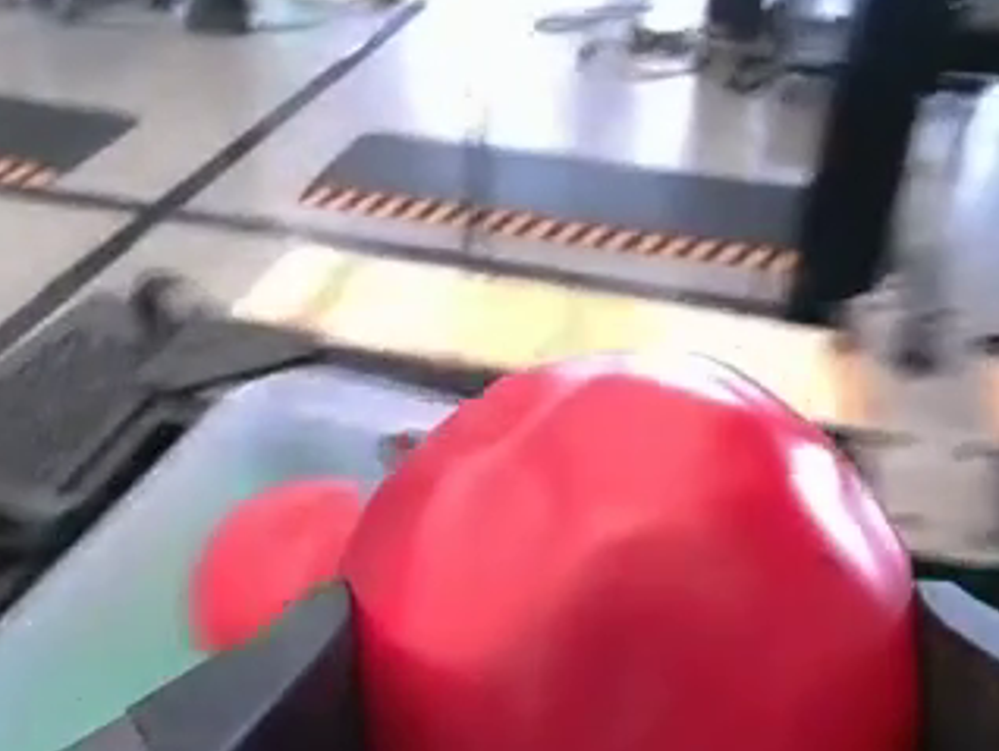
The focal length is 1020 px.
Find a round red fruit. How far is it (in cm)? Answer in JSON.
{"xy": [626, 667], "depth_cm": 8.4}
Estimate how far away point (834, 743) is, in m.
0.087
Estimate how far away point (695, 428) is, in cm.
9.1
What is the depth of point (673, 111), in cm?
263.2
